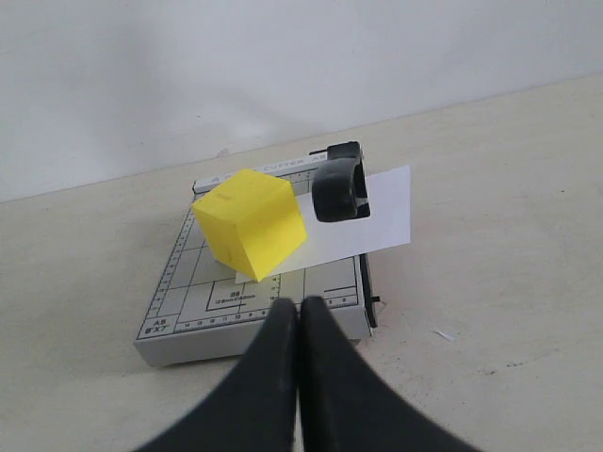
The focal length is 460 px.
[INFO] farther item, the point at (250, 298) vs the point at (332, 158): point at (332, 158)
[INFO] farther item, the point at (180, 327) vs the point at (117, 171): point at (117, 171)
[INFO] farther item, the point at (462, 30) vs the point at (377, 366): point at (462, 30)
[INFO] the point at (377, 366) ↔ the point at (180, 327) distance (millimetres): 150
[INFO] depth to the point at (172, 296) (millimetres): 389
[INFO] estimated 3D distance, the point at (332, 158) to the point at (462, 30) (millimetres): 235
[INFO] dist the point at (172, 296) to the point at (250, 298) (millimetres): 72
